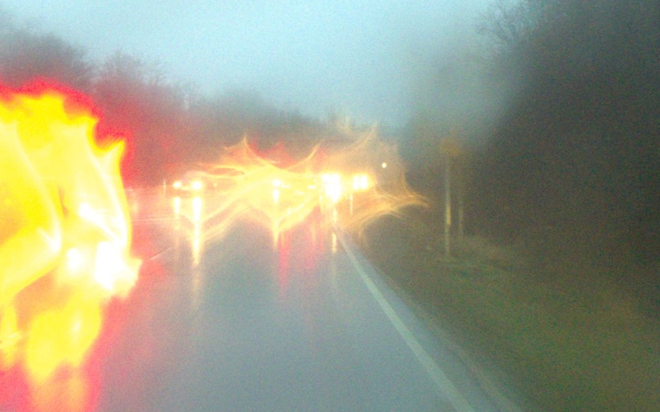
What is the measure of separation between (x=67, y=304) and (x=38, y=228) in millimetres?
1395

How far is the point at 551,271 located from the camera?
2030cm

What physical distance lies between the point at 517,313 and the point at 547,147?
39.6 feet

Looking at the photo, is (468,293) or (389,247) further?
(389,247)

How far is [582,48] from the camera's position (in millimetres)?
19524

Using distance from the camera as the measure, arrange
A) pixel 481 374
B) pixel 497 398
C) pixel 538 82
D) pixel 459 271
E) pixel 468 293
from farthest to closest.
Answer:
pixel 538 82 → pixel 459 271 → pixel 468 293 → pixel 481 374 → pixel 497 398

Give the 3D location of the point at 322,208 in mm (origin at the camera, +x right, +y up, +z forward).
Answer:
(-317, -96, 41759)

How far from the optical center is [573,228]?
20.2 m

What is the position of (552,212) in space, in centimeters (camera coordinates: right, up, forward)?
(541, -14, 2443)

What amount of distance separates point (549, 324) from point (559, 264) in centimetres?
997

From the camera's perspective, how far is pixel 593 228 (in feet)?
67.7

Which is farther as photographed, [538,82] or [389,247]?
[538,82]

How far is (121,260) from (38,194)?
1.83 meters

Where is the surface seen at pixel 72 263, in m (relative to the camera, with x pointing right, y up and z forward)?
(-4.54, -0.96, 17.31)

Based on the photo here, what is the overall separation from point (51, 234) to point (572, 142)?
1052 cm

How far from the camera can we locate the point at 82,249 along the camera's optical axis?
17262mm

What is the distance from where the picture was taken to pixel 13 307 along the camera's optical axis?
17224 millimetres

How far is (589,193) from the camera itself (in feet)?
70.2

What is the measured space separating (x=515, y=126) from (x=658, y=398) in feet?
79.5

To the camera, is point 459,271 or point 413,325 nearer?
point 413,325

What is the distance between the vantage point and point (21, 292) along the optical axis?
1723 centimetres

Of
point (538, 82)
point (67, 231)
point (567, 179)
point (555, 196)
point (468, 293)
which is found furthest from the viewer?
point (538, 82)

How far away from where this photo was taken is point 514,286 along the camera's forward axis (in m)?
14.9
